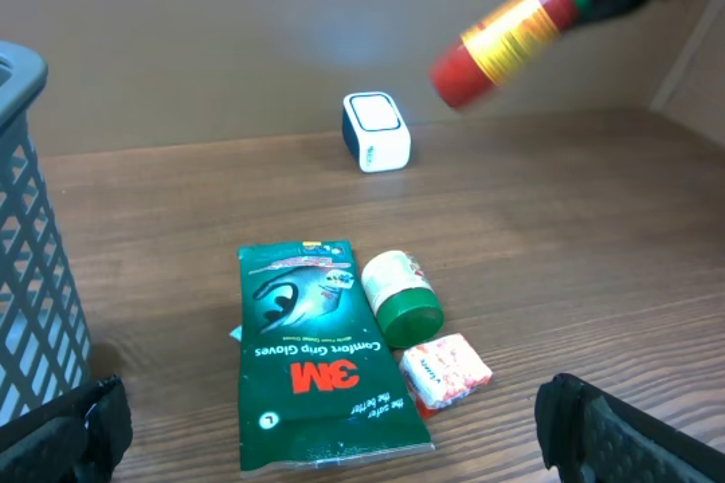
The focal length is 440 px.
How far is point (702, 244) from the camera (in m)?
0.618
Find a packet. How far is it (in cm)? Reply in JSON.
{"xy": [328, 409], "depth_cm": 33.8}
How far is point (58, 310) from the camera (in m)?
0.319
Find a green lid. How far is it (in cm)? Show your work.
Pixel: (411, 313)
Endpoints: (382, 329), (439, 305)
Size in the image = sqrt((439 - 382)**2 + (329 - 305)**2) = 62 px
Real size ~ 6.0 cm
Depth = focal length * real size / size in the image = 440 * 6.0 / 62 = 42.6 cm
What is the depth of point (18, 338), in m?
0.270
